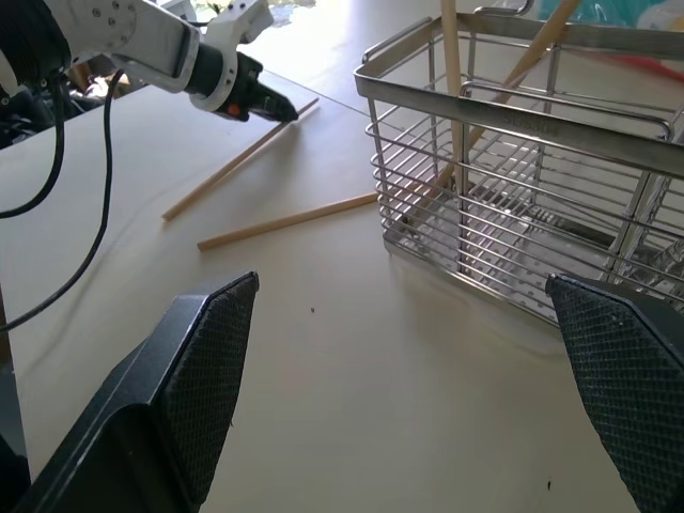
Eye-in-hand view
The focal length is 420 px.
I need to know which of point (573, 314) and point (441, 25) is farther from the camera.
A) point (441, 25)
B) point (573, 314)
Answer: A) point (441, 25)
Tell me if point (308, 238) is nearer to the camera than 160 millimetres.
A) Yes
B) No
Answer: B) No
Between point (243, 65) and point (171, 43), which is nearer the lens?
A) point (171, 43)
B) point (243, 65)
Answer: A) point (171, 43)
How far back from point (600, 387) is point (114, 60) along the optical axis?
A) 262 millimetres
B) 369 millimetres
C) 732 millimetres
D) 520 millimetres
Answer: A) 262 millimetres
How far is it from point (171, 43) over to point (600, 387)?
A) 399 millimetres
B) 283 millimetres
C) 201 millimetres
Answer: A) 399 millimetres
